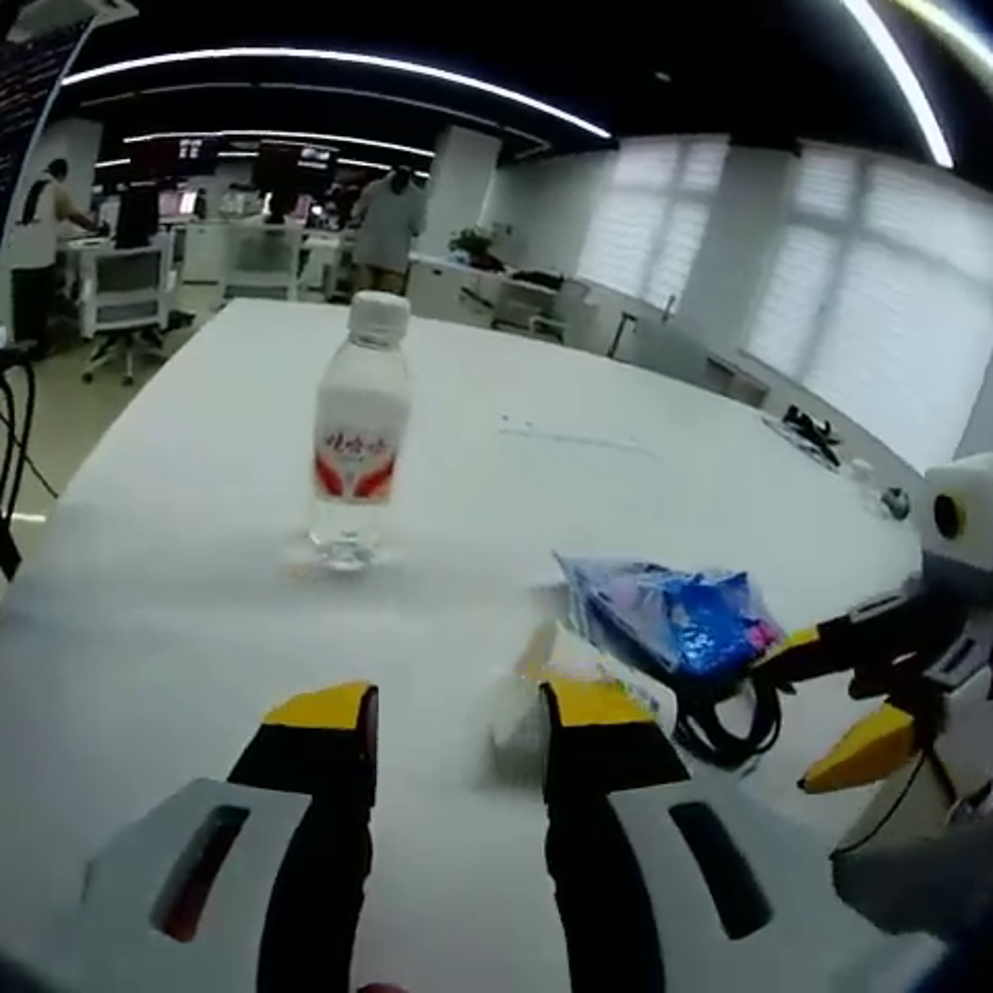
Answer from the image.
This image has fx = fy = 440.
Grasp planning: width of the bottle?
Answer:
4.9 cm.
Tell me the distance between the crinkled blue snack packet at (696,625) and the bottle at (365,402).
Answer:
26.6 cm.
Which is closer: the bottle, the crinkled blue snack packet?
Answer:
The bottle.
